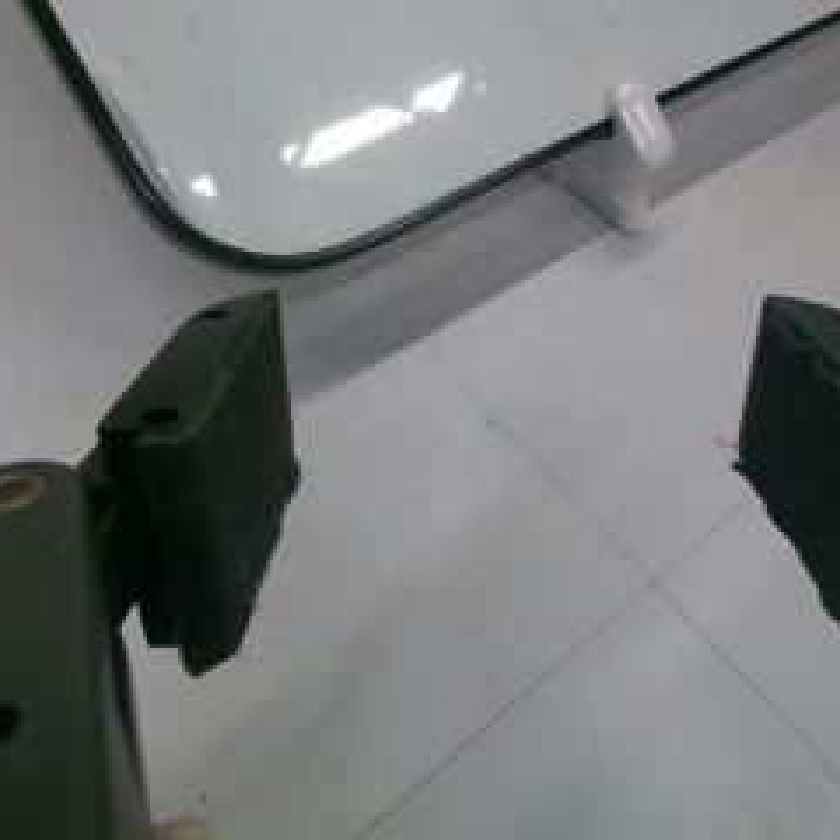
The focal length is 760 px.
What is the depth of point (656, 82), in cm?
19.8
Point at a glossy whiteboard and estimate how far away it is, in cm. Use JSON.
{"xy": [299, 127], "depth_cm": 15.4}
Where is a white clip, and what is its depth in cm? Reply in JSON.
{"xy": [600, 169], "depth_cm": 20.5}
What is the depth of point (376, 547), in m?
0.155
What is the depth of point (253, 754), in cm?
13.0
